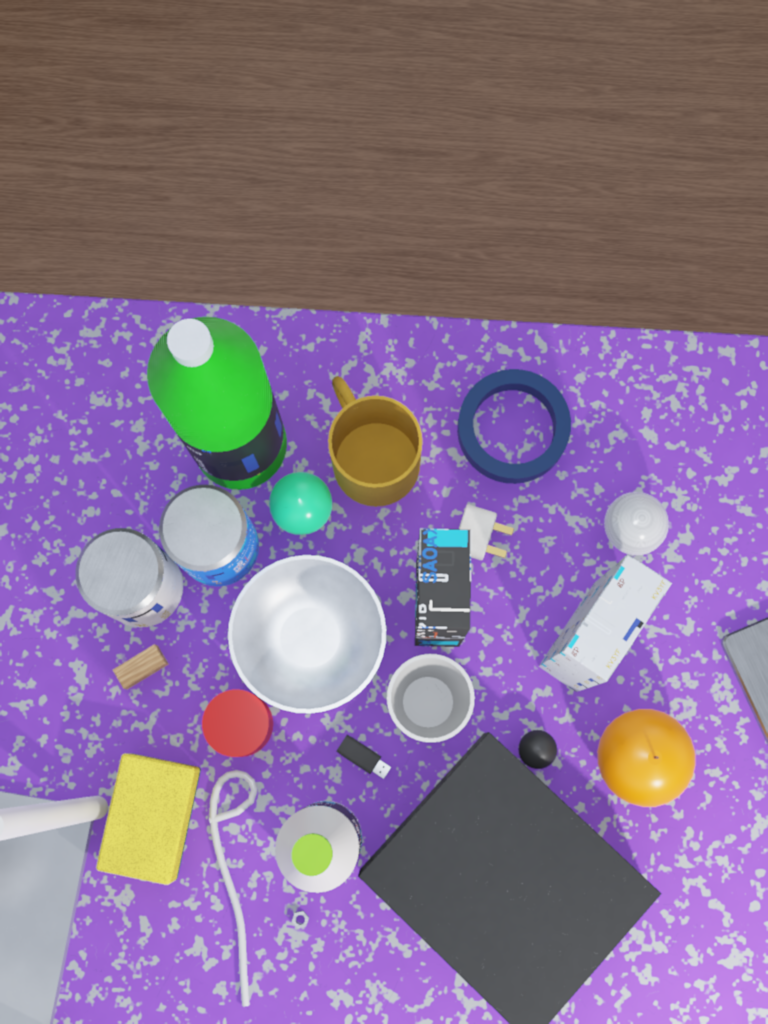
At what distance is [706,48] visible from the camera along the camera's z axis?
2195 millimetres

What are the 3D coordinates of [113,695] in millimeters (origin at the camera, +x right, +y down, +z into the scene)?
(-244, 165, 1177)

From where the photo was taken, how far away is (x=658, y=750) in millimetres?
1089

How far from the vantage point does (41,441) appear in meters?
1.220

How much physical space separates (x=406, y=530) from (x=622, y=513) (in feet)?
0.646

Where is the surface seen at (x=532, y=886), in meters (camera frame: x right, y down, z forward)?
(0.123, 0.310, 1.079)

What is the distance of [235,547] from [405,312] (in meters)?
1.095

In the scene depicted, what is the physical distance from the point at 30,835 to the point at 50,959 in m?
0.106

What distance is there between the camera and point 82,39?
220.6 centimetres

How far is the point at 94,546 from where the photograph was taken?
3.576ft

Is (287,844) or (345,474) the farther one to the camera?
(345,474)

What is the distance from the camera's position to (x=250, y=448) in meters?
1.080

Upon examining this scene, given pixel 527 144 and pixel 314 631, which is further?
pixel 527 144

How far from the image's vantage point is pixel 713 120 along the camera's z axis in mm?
2171

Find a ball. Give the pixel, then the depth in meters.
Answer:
(636,523), 1.145 meters

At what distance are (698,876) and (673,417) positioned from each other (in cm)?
41.5

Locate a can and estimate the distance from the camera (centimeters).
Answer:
(128, 578), 108.5 centimeters

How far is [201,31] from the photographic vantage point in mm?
2207

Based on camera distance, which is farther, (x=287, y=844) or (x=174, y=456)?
(x=174, y=456)
